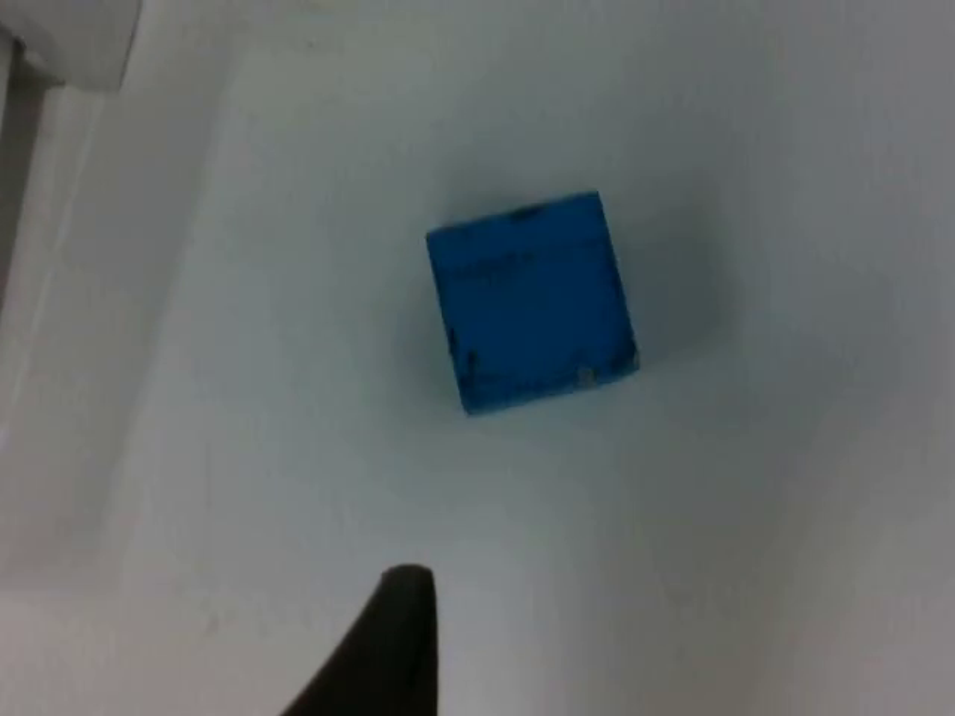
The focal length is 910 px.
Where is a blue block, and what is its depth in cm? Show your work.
Pixel: (531, 316)
Edge pixels: (510, 212), (554, 394)
Apparent span = √((554 - 510)² + (394 - 212)²) = 187 px
True span ≈ 5.3 cm
Depth = focal length × true span / apparent span = 910 × 5.3 / 187 = 25.8 cm
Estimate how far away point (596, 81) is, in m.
0.31
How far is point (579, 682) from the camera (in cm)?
28.6
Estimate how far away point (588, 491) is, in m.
0.29
